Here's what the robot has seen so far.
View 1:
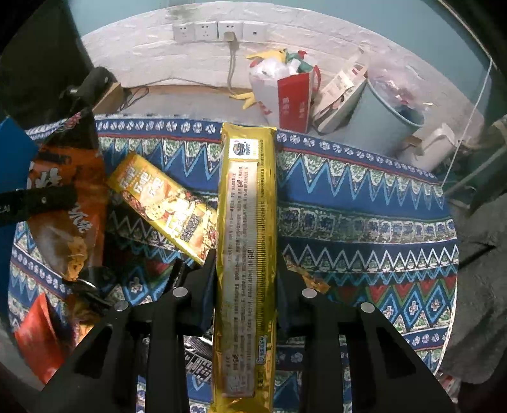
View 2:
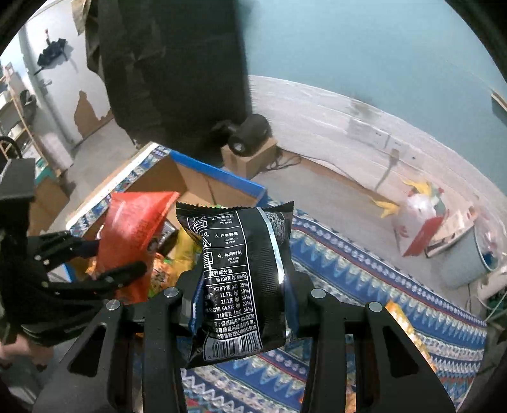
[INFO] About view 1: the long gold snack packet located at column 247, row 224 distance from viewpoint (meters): 0.101
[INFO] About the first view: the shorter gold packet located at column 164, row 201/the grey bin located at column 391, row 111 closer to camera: shorter gold packet
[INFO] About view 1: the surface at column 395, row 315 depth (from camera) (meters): 0.142
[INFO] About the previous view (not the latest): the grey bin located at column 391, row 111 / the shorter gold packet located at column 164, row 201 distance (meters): 0.581
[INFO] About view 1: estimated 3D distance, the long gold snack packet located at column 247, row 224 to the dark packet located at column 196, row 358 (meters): 0.110
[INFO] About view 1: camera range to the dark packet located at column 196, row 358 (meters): 0.109
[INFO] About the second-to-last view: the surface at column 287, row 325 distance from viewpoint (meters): 0.065
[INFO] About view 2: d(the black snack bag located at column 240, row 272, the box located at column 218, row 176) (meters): 0.240
